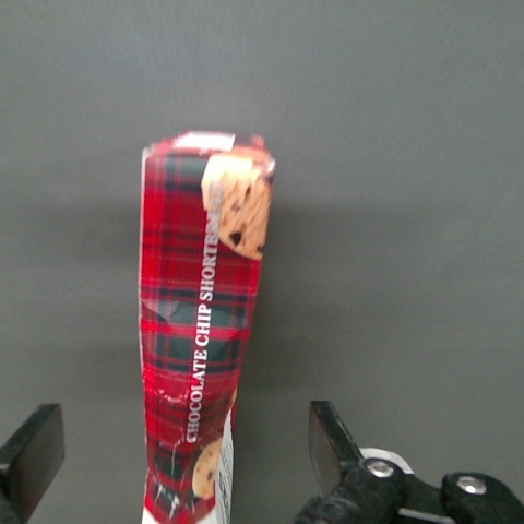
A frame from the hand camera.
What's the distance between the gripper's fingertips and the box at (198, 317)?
0.035 m
